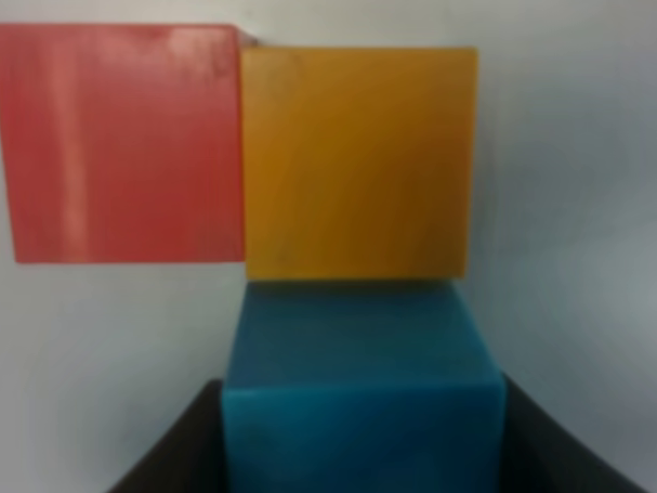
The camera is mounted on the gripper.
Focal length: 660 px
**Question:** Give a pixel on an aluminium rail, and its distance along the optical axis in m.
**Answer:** I can't see the aluminium rail here.

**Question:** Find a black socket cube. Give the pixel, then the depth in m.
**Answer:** This image doesn't seem to have a black socket cube in it.

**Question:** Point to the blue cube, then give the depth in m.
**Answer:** (360, 411), 0.097m

